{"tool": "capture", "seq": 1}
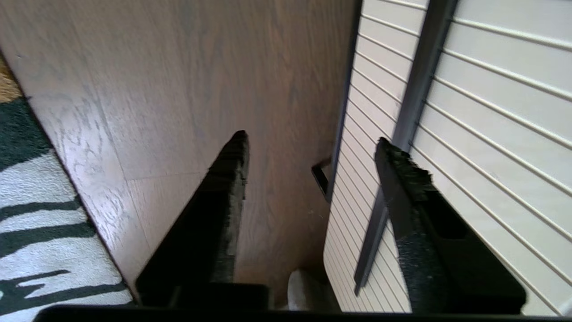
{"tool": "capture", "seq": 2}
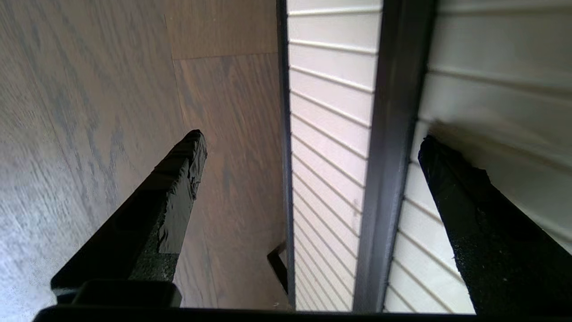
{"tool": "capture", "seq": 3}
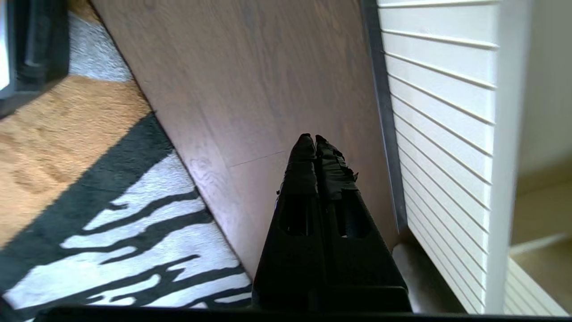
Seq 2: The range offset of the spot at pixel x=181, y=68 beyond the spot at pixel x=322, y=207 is 83 millimeters.
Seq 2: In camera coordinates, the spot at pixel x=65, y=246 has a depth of 353 millimeters.
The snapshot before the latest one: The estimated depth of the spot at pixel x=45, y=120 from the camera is 296 millimeters.
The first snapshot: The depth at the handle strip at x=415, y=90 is 234 millimeters.
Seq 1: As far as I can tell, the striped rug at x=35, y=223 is 504 millimeters from the camera.
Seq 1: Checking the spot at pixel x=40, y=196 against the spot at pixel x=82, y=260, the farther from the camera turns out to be the spot at pixel x=82, y=260.
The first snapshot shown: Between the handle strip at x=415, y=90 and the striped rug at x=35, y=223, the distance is 636 millimeters.
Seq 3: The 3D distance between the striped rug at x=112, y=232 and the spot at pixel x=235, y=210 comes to 289 millimeters.
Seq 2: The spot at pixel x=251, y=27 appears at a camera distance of 345 millimeters.
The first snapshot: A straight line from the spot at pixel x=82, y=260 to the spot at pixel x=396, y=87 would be 662 millimeters long.
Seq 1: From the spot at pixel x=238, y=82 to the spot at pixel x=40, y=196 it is 386 millimeters.
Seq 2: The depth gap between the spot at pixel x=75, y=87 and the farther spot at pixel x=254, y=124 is 101 millimeters.
